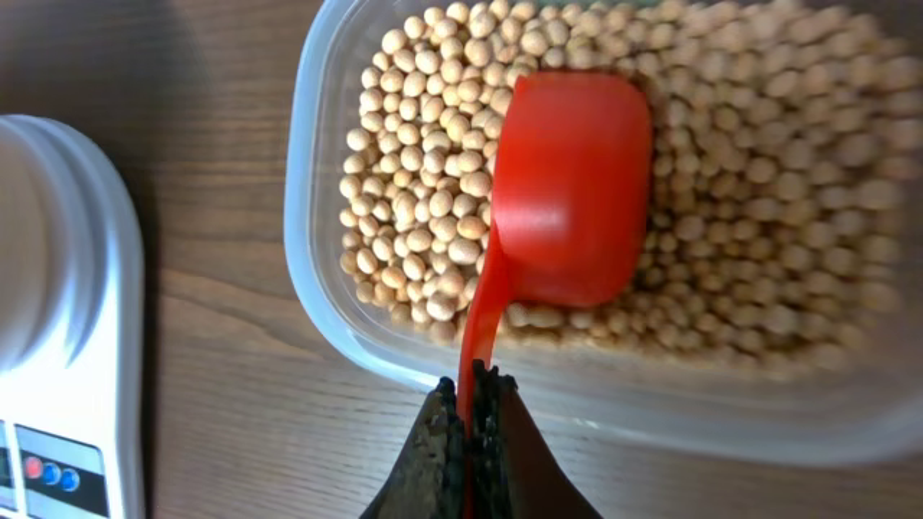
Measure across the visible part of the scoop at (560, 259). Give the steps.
Actual size: about 3.7 cm
Edges: (489, 246), (632, 272)
Size in the image = sqrt((632 - 489)^2 + (272 - 246)^2) = 145 px
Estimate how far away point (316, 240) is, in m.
0.130
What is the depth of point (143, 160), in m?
0.240
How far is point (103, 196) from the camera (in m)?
0.221
